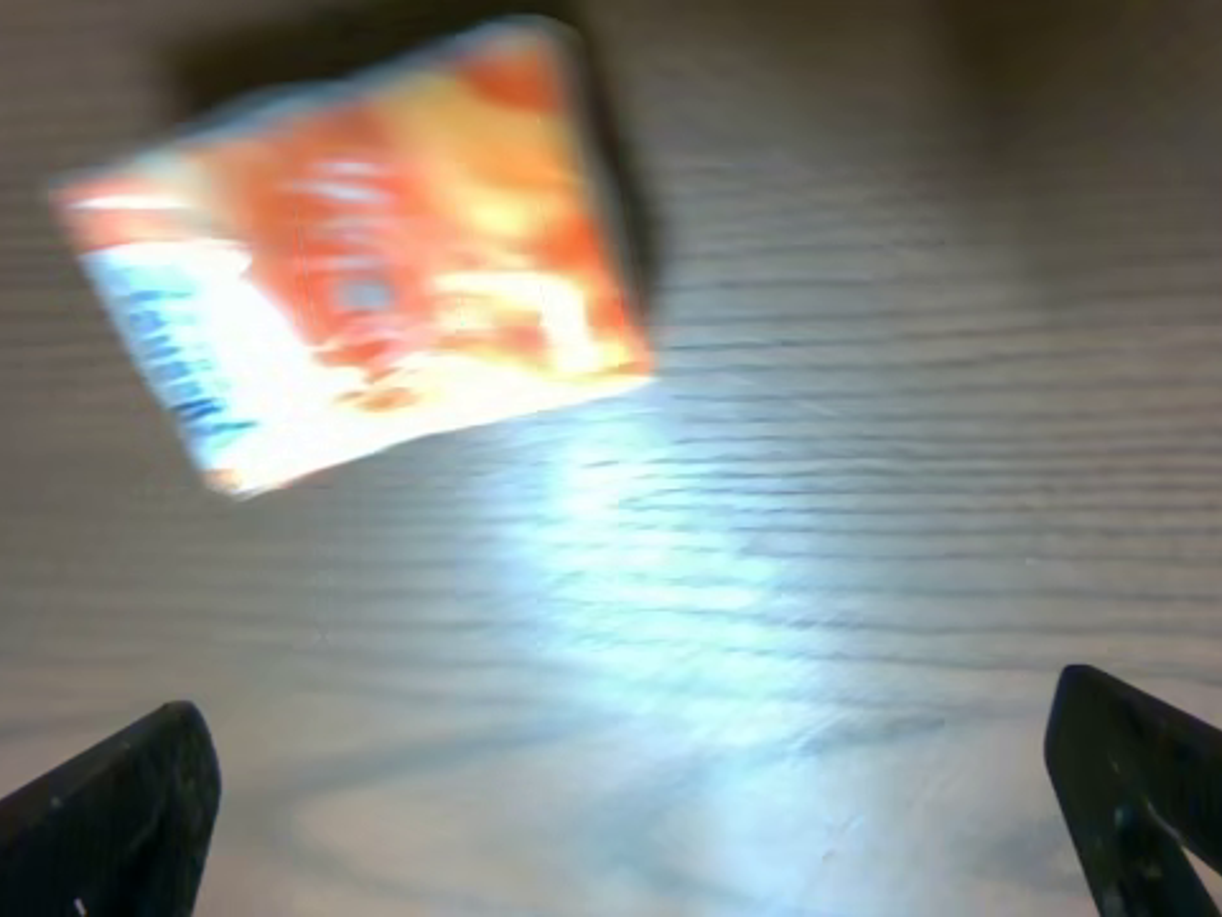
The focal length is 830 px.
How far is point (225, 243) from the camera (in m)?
0.119
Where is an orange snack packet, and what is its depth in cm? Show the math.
Location: (350, 253)
Opposite edges: (302, 87), (401, 440)
Size in pixels = √((401 - 302)² + (440 - 87)²) = 367 px
Real size ≈ 5.2 cm
Distance from the camera = focal length × real size / size in pixels = 830 × 5.2 / 367 = 11.8 cm
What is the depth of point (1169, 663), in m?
0.169
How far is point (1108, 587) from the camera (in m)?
0.163
